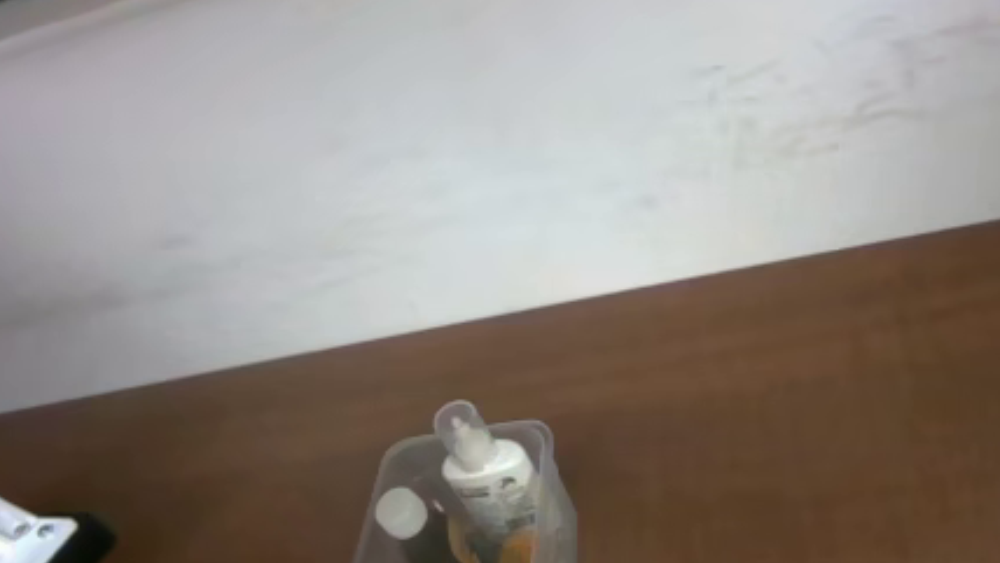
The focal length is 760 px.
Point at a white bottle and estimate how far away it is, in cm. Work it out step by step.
Position in the image: (487, 466)
Endpoints: (454, 486), (518, 444)
Span in the image = √((518 − 454)² + (486 − 444)²) = 77 px
Physical span ≈ 5.5 cm
Distance from the camera = focal length × physical span ÷ span in the image = 760 × 5.5 ÷ 77 = 54.3 cm
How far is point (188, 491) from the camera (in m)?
0.741
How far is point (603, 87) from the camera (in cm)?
60.0
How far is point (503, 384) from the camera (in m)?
0.721
